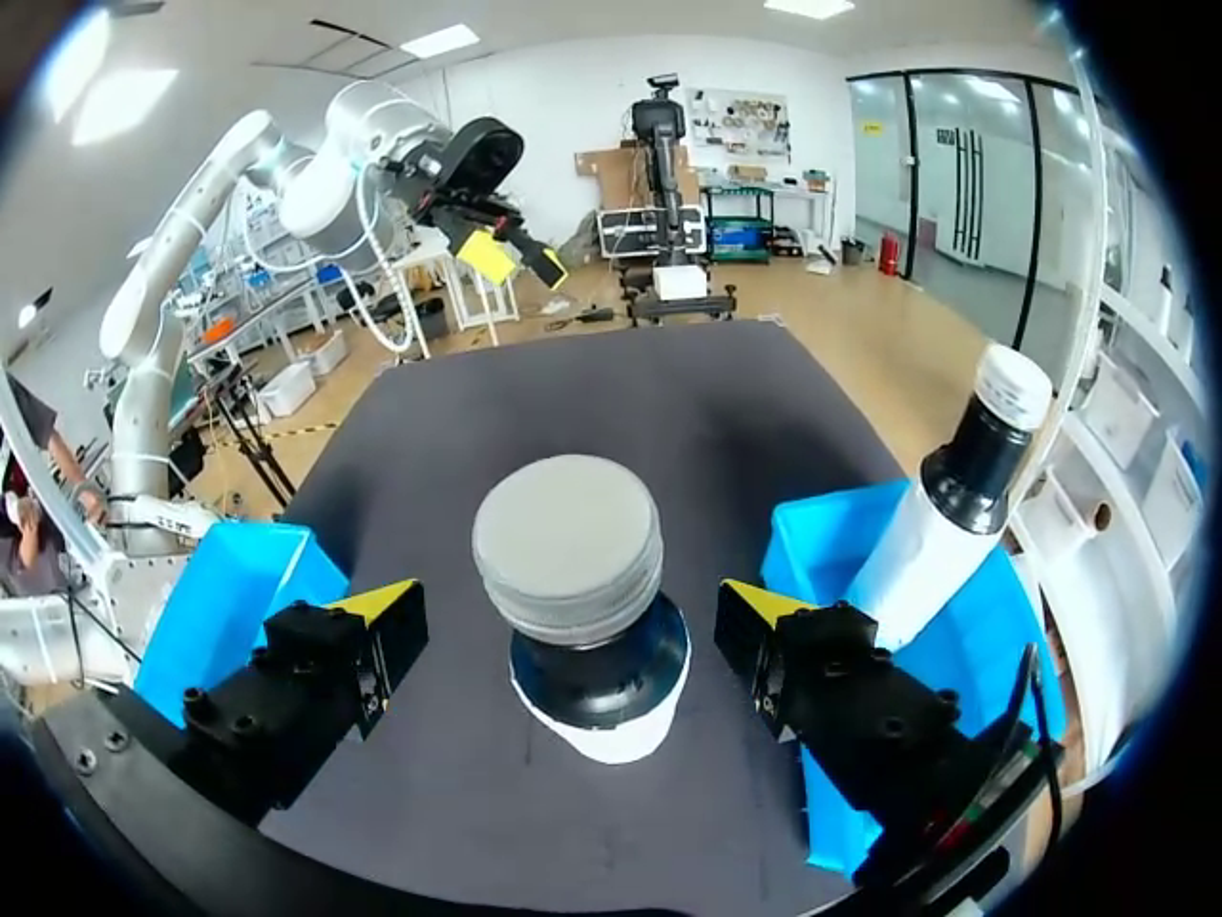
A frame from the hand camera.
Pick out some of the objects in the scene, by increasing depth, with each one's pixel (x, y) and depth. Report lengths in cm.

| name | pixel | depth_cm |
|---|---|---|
| bottle with white cap | [568, 551] | 7.6 |
| white storage bin | [293, 386] | 218.0 |
| white storage bin | [329, 356] | 255.1 |
| red fire extinguisher | [888, 258] | 280.4 |
| cardboard box | [621, 174] | 302.4 |
| cardboard box | [743, 172] | 313.7 |
| blue crate | [749, 235] | 326.5 |

